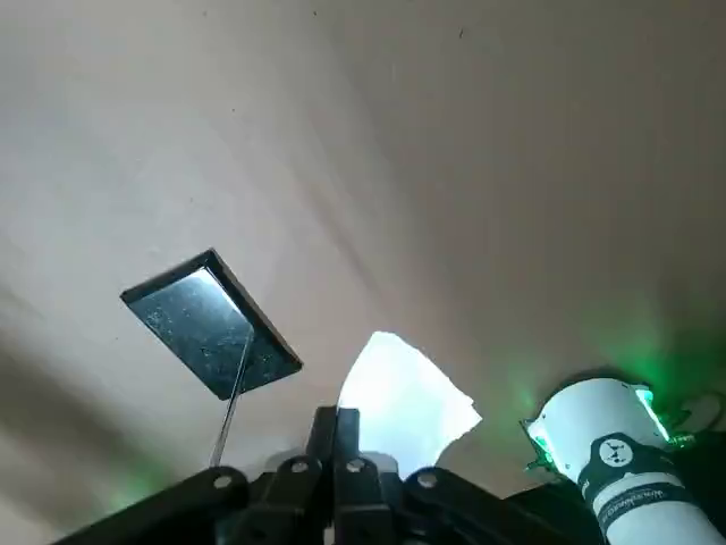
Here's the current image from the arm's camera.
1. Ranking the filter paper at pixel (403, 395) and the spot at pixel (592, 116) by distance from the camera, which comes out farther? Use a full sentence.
Of the filter paper at pixel (403, 395) and the spot at pixel (592, 116), the one with the larger depth is the spot at pixel (592, 116).
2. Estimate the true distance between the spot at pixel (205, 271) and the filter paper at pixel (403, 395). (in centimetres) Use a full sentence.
Between the spot at pixel (205, 271) and the filter paper at pixel (403, 395), the distance is 38 centimetres.
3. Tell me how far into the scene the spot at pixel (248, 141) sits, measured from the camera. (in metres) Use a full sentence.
From the viewpoint of this photo, the spot at pixel (248, 141) is 0.44 metres away.
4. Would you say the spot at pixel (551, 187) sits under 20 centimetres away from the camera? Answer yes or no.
No
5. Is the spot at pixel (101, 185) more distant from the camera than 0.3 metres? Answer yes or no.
Yes
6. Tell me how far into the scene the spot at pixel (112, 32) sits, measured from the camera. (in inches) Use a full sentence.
The distance from the camera to the spot at pixel (112, 32) is 15 inches.
